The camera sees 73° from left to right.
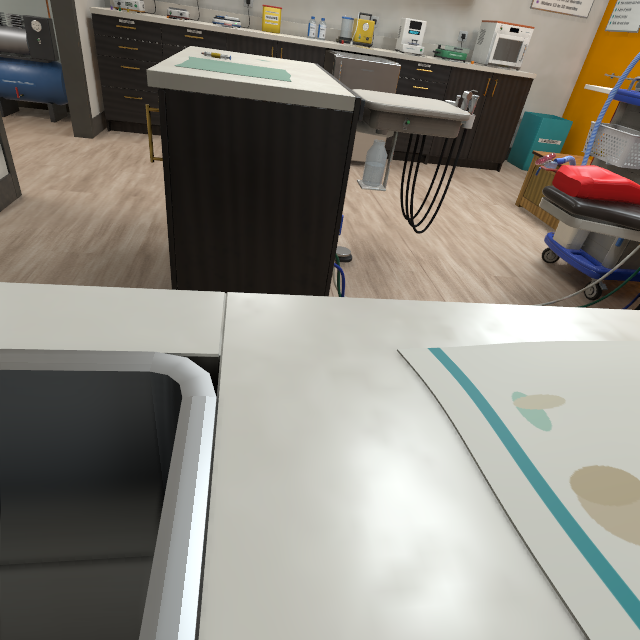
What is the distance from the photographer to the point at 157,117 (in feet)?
12.216

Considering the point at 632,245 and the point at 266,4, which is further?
the point at 266,4

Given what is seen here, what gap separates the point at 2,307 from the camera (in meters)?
0.220

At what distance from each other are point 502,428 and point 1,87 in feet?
15.561

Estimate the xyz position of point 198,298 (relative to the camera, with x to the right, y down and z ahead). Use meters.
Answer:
(-0.070, -0.012, 0.250)

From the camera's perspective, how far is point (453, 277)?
2.279 metres

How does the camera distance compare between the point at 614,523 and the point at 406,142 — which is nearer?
the point at 614,523

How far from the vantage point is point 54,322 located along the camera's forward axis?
0.215 meters

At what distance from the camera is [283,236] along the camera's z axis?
1287 mm

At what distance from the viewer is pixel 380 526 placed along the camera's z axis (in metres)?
0.149

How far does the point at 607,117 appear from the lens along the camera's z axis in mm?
4163

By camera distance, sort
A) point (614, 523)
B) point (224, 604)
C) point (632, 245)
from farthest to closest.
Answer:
point (632, 245) > point (614, 523) > point (224, 604)

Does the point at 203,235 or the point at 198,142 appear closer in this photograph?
the point at 198,142

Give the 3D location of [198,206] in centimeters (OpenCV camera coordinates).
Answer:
(-33.6, -31.4, 120.3)

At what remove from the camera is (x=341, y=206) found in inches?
49.47

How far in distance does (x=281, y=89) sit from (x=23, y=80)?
12.069 feet

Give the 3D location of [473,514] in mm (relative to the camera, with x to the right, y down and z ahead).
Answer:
(56, 70, 157)

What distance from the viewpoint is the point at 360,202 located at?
3078 mm

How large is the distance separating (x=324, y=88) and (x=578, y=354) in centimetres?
110.8

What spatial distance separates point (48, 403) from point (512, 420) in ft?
0.692

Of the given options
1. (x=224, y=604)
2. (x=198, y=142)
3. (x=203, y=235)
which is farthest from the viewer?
(x=203, y=235)

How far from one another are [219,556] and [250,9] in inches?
186.21

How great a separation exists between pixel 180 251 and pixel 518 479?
48.51 inches
